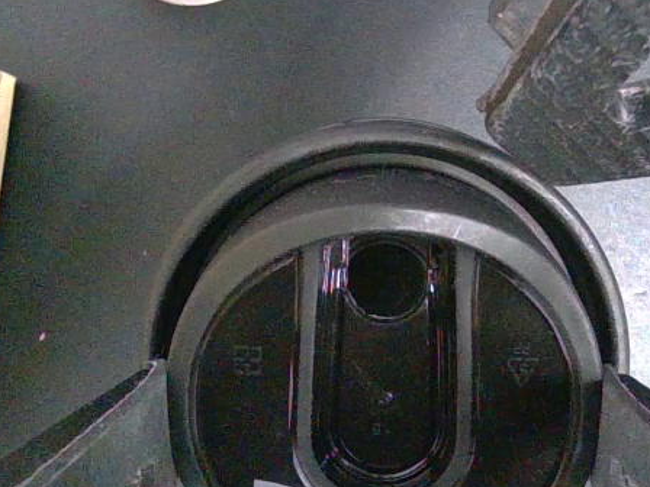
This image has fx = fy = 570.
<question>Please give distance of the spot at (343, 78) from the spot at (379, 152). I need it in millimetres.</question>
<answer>Roughly 108 millimeters in a straight line.</answer>
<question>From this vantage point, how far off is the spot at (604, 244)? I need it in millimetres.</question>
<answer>The depth is 190 millimeters.</answer>
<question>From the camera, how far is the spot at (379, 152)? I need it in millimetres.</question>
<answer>The camera is 99 millimeters from the spot at (379, 152).</answer>
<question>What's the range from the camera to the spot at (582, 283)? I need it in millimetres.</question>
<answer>98 millimeters.</answer>
